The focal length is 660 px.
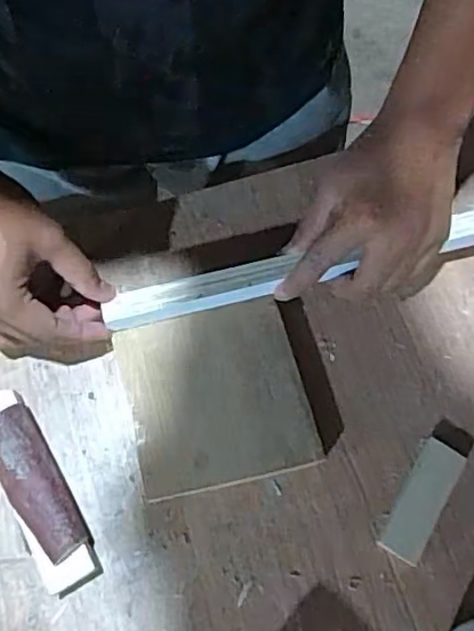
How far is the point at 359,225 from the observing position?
42.0 cm

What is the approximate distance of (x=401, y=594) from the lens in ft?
1.385

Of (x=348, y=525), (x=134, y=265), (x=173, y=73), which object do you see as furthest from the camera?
(x=134, y=265)

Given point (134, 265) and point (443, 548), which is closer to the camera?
point (443, 548)

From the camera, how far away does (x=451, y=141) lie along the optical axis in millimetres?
422

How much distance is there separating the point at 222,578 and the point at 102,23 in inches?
13.43

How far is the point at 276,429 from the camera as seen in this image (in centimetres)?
44.1

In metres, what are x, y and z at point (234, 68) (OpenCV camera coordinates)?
(-0.002, -0.164, 0.428)

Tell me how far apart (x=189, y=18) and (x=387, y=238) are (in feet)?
0.589

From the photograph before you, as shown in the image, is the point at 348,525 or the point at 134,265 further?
the point at 134,265

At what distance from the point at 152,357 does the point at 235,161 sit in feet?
0.670

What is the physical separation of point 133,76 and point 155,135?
0.273 ft

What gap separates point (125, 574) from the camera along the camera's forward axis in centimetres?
42.4

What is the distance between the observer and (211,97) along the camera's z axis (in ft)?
1.473

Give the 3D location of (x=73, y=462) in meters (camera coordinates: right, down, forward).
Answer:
(-0.110, 0.098, 0.448)

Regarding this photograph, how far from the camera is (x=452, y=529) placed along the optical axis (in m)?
0.433

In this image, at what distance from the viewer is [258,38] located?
0.417m

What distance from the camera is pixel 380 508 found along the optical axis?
43.8 centimetres

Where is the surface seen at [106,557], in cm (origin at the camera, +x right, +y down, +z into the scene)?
(-8.3, 15.4, 42.7)

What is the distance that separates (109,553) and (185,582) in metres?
0.052

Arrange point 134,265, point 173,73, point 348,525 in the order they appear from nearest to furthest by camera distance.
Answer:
1. point 173,73
2. point 348,525
3. point 134,265

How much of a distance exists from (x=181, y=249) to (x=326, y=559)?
24.2 centimetres
